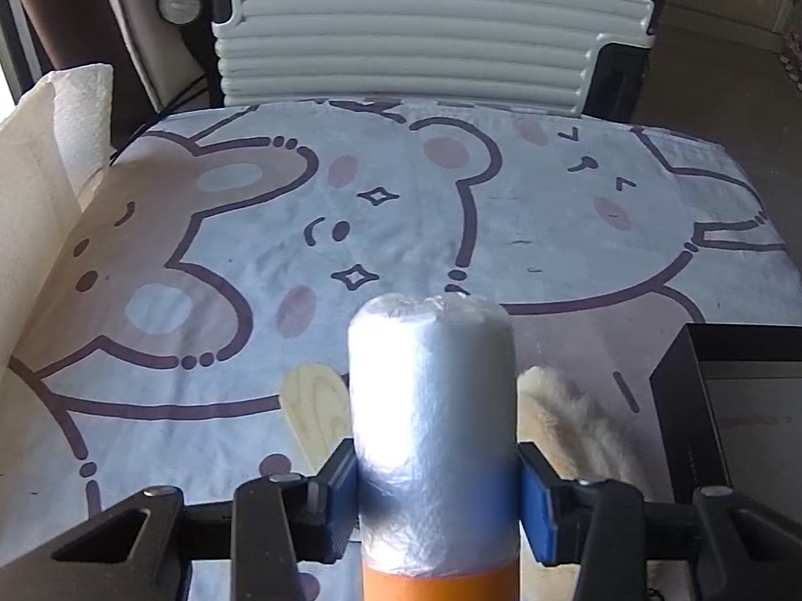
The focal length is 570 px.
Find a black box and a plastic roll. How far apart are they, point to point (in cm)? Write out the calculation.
Black box: pixel (761, 410), depth ~ 39.5 cm
Plastic roll: pixel (433, 365), depth ~ 12.6 cm
Difference in the image plane ~ 26.4 cm
Depth difference = 39.5 - 12.6 = 26.9 cm
Distance = sqrt(difference in the image plane**2 + depth difference**2) = sqrt(26.4**2 + 26.9**2) = 37.7 cm
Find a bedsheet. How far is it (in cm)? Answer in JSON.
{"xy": [220, 262], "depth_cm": 45.7}
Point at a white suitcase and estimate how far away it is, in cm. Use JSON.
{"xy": [353, 2], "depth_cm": 51.4}
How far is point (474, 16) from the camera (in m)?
0.532
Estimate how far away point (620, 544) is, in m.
0.077
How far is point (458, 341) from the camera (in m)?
0.127
